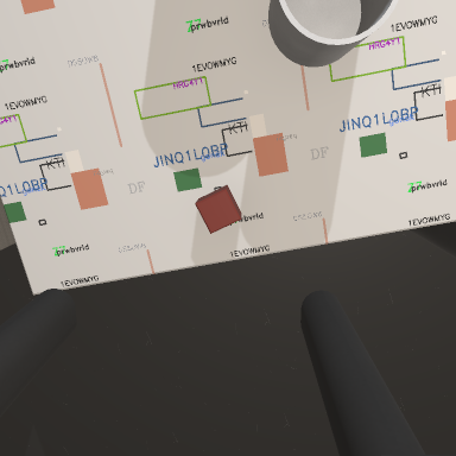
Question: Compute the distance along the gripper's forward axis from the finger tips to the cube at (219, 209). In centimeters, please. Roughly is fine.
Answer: 19 cm

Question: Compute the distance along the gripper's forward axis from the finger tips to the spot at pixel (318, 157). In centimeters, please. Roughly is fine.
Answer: 22 cm

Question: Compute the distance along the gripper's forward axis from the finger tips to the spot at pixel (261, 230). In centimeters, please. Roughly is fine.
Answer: 22 cm

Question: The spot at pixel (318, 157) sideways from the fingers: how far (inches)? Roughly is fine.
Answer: right by 3 in

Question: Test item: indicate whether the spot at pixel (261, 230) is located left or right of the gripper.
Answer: right

